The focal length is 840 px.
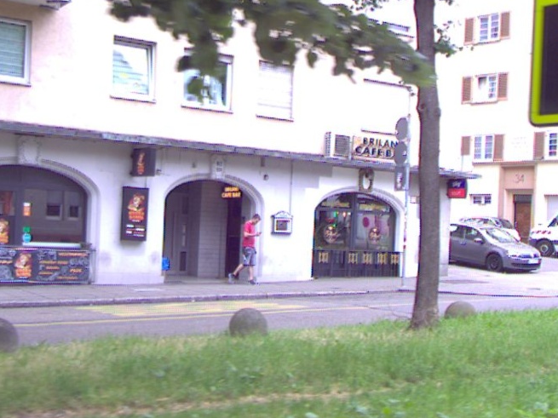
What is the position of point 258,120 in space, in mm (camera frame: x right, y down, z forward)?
(-549, -2194, 21767)

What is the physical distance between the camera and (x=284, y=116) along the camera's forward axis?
2223cm

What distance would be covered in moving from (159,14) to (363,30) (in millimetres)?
1024

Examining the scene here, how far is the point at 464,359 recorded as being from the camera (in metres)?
8.05

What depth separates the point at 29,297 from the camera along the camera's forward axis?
1548 cm

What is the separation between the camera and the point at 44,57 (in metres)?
18.3

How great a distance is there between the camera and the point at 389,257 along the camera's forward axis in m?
25.0

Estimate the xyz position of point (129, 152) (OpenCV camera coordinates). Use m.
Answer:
(-3.54, -1.27, 19.55)

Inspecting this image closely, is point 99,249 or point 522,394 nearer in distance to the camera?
point 522,394

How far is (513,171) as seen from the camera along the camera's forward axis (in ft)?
143

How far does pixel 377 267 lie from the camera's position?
24.3 m

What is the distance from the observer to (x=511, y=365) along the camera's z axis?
7.68m

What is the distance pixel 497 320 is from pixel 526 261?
19588mm

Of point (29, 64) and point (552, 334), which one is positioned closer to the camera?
point (552, 334)

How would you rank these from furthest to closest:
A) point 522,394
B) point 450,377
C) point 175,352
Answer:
point 175,352
point 450,377
point 522,394

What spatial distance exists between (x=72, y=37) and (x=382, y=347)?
13134 mm

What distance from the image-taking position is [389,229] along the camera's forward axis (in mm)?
25030

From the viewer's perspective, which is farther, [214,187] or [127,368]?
[214,187]

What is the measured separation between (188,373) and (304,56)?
12.1 ft

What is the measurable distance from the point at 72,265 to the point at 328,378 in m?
12.7

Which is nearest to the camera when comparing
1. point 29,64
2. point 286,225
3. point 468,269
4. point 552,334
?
point 552,334

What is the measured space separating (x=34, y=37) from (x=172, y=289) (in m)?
6.16

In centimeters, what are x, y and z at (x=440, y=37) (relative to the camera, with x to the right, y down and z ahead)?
(198, -203, 1064)
